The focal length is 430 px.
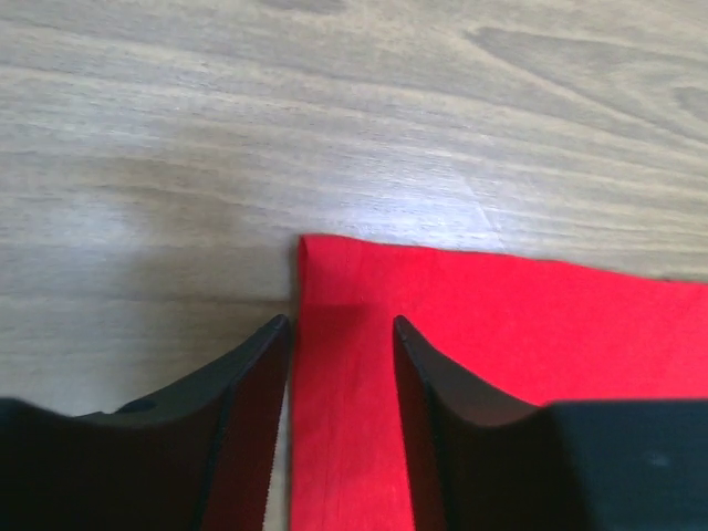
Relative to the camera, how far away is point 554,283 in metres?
0.198

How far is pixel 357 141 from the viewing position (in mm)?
156

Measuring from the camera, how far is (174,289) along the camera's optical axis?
140 mm

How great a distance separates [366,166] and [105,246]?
9.0cm

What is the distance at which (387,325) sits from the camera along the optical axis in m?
0.169

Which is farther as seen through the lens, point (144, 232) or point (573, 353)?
point (573, 353)

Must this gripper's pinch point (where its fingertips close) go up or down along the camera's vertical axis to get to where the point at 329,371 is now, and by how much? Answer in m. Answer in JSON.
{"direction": "down", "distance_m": 0.019}

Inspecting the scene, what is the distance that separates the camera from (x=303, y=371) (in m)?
0.159

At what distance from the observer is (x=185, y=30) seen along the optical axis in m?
0.131

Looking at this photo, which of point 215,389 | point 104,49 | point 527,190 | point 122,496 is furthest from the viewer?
point 527,190

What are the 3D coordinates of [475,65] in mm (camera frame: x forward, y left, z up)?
(169, -46, 81)

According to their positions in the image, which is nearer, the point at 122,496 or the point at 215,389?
the point at 122,496

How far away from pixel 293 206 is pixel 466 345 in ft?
0.304

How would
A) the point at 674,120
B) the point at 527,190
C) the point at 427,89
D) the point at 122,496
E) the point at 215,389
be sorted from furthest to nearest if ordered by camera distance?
the point at 674,120, the point at 527,190, the point at 427,89, the point at 215,389, the point at 122,496

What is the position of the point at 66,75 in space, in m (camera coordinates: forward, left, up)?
(0.122, 0.083, 0.056)

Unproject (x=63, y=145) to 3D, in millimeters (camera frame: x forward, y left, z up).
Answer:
(124, 85, 36)

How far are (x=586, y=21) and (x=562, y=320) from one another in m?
0.132

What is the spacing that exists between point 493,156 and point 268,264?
102mm

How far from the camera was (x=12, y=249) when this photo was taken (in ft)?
0.403

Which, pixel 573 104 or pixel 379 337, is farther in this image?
pixel 573 104

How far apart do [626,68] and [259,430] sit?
0.220 meters

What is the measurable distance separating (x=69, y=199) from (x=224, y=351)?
0.066 m

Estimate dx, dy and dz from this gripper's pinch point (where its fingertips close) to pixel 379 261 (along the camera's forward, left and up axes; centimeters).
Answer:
(1.5, -1.5, 2.2)

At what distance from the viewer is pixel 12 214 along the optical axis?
122mm

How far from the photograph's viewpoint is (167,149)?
5.29 inches

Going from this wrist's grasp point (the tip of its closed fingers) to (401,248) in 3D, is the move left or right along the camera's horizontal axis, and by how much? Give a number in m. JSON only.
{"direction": "right", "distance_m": 0.023}

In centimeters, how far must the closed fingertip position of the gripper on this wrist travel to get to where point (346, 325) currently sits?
1.5
